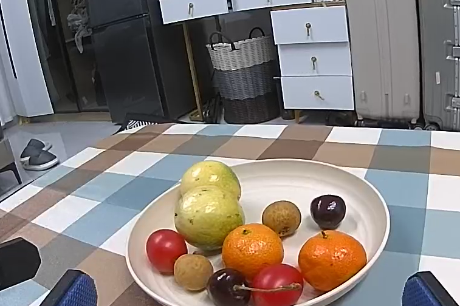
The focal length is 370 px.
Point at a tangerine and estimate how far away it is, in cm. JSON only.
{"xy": [250, 246], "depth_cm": 28.5}
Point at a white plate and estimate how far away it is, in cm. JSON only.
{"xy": [267, 180], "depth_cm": 43.2}
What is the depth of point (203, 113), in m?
2.529
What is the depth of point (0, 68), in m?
3.428
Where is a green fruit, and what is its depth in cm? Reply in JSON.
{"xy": [206, 213], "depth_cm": 31.8}
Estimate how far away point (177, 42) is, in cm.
241.6
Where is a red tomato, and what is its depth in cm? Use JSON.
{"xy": [163, 249], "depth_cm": 31.2}
